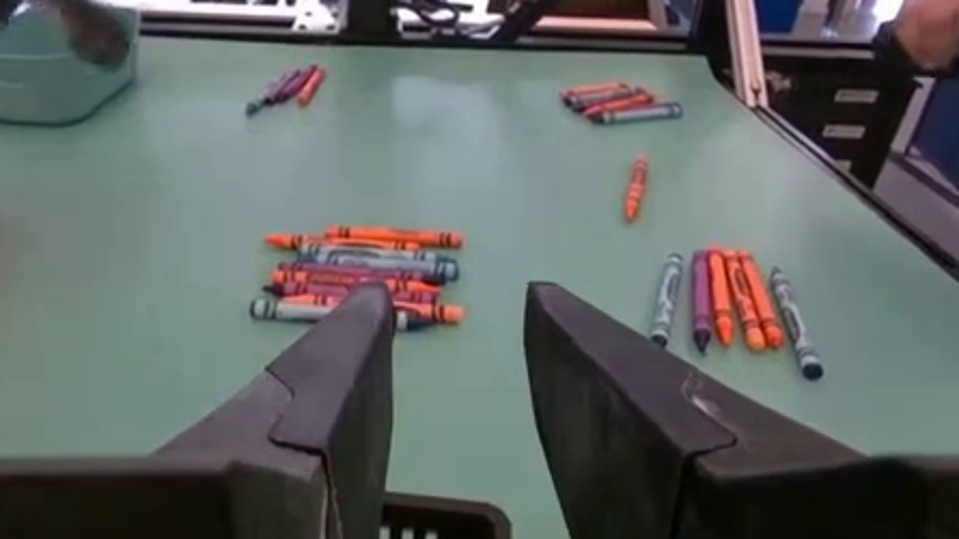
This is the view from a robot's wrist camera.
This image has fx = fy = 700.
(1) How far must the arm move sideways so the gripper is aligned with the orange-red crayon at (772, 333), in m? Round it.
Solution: Should be 0.18 m right.
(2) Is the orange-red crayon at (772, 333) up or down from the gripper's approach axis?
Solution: You'd move down.
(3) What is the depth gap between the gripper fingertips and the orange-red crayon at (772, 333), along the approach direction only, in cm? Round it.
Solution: 22 cm in the pointing direction.
